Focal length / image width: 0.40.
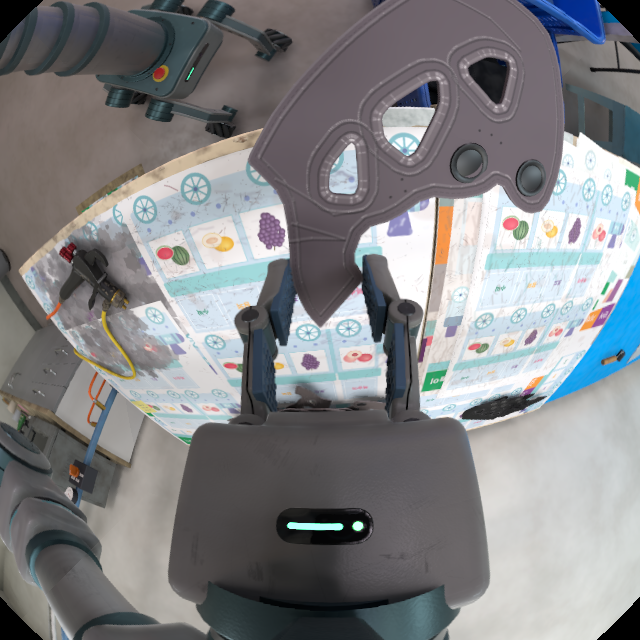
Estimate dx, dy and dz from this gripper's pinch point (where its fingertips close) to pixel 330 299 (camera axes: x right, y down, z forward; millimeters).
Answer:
(2, 5, 14)

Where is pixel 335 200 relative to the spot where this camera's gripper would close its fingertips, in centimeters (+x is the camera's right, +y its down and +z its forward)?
(0.3, -4.0, -2.3)

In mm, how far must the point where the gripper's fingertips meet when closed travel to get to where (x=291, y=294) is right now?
20

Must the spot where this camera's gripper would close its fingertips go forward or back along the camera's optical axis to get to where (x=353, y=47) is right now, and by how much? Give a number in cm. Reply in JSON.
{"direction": "back", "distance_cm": 7.5}

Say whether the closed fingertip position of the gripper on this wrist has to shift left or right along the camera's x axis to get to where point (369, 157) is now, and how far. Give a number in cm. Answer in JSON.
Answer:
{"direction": "right", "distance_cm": 1.8}

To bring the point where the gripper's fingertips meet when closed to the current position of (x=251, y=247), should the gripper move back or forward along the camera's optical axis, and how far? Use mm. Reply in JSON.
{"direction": "forward", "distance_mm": 177}

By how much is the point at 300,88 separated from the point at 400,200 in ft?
0.232

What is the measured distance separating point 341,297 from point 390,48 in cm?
13.5

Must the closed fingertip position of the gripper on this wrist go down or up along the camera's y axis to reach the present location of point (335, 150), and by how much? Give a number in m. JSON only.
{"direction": "up", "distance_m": 0.058}

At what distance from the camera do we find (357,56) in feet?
0.208

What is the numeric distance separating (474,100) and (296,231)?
112 millimetres

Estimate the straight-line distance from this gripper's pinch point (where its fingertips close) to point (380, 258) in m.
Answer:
0.032

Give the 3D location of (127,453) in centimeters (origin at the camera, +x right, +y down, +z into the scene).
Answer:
(-111.3, 77.2, 103.4)

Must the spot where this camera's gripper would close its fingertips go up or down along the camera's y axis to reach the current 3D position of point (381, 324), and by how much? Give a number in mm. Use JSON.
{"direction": "down", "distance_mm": 19}

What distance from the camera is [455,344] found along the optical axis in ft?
1.445

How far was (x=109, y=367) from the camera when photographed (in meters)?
0.527

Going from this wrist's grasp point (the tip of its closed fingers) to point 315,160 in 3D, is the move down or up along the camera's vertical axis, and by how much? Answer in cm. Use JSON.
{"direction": "up", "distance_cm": 5.5}

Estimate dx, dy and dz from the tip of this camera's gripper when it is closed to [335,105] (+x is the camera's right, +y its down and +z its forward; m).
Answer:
(0.002, -0.073, -0.055)

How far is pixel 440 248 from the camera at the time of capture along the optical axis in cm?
30.8

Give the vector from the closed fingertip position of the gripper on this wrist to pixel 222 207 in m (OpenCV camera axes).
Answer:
(-0.122, -0.119, 0.137)
